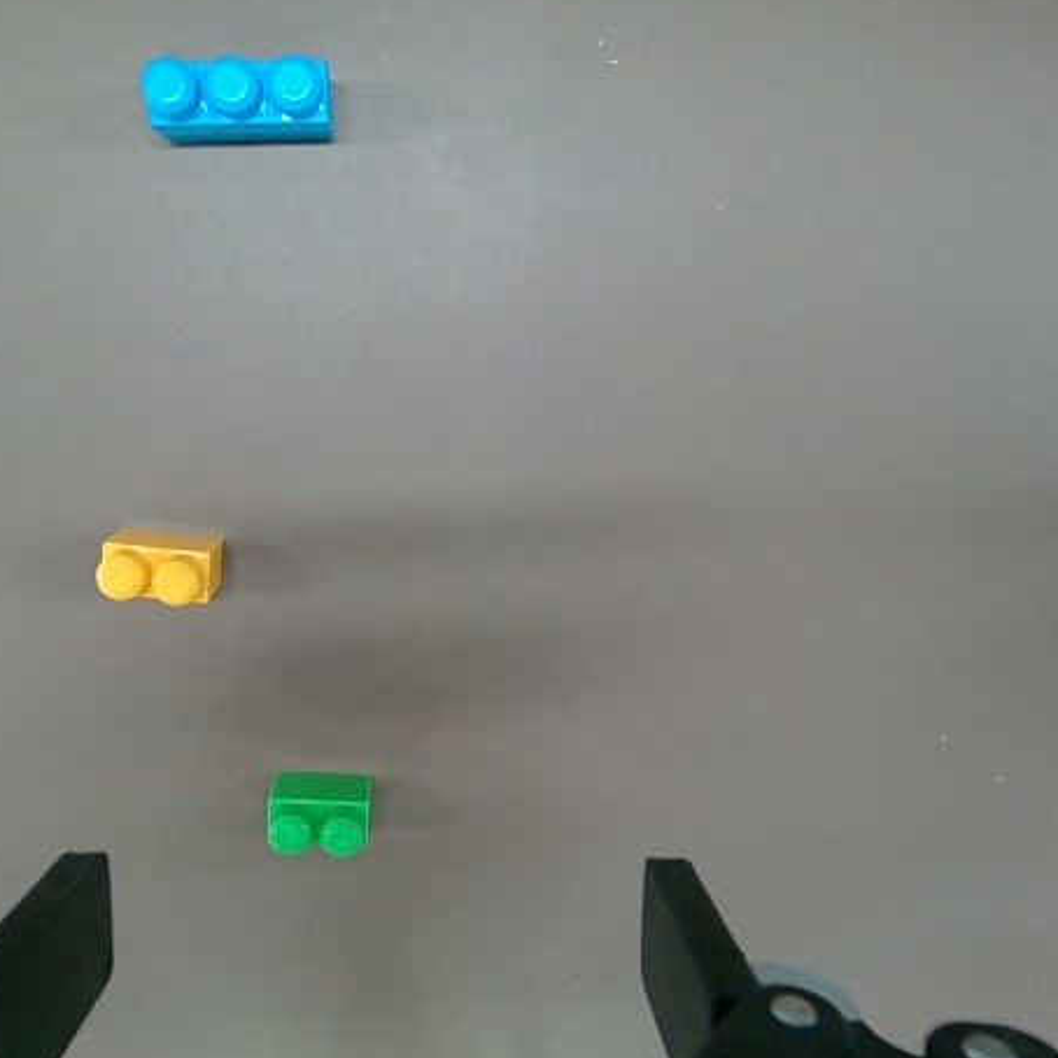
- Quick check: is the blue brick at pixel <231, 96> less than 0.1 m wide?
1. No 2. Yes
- 2. Yes
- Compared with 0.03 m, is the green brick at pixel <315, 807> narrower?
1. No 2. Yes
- 1. No
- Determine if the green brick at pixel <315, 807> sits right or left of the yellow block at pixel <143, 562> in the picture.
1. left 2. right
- 2. right
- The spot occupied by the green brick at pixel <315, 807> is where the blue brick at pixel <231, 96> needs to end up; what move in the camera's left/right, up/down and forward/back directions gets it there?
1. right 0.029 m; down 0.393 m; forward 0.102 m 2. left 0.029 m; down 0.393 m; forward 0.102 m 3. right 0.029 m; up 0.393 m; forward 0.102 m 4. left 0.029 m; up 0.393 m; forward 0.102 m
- 1. right 0.029 m; down 0.393 m; forward 0.102 m
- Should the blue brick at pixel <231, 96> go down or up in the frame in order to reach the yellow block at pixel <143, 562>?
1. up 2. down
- 2. down
